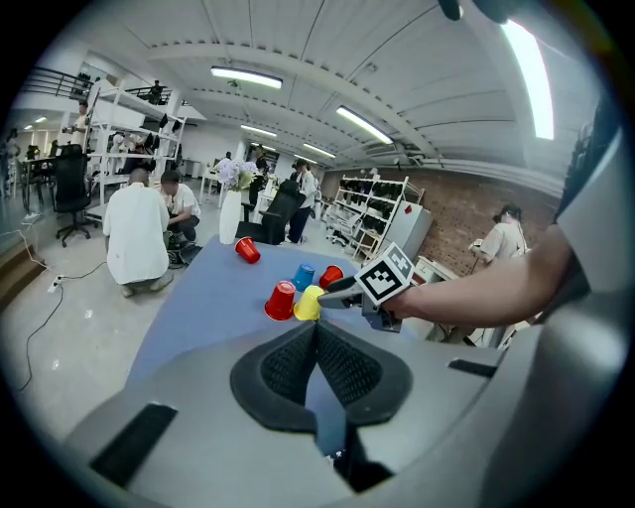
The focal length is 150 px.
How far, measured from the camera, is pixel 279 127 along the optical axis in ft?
14.170

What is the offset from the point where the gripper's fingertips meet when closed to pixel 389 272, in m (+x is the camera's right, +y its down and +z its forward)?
(0.109, -0.016, 0.109)

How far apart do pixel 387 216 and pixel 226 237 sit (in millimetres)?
3144

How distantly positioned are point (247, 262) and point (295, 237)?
2307mm

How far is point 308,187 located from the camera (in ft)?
7.951

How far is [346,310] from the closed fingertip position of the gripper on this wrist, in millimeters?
383

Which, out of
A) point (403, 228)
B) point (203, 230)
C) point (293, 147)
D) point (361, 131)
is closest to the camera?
point (203, 230)

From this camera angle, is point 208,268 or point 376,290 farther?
point 208,268

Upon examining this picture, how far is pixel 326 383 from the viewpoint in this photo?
0.742 feet

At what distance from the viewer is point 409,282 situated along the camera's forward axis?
0.692ft

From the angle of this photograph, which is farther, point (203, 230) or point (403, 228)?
point (403, 228)

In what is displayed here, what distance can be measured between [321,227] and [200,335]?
4.833 metres

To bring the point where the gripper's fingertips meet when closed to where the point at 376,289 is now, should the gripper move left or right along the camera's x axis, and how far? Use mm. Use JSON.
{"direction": "right", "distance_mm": 94}

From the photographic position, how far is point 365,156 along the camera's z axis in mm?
4355

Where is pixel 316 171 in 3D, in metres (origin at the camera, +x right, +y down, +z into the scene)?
(0.058, -3.365, 6.083)

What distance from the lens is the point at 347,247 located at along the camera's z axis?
3.562 meters

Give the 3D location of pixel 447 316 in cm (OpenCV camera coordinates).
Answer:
(22.5, 11.5, 18.9)

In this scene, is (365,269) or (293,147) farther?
(293,147)

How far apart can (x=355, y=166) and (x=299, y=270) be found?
593.6 centimetres

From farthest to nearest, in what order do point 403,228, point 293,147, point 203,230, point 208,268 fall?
1. point 293,147
2. point 403,228
3. point 203,230
4. point 208,268

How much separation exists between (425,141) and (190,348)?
386.3 centimetres

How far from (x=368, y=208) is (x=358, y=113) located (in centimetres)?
213.1

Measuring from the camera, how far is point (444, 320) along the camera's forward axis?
19.6 centimetres

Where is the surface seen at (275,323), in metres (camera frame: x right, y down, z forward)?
(-0.092, 0.177, 0.321)

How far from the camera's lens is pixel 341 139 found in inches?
155.77

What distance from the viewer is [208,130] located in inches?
159.07

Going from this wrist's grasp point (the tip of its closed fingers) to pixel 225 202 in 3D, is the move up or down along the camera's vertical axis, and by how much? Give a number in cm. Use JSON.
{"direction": "up", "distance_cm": 22.0}
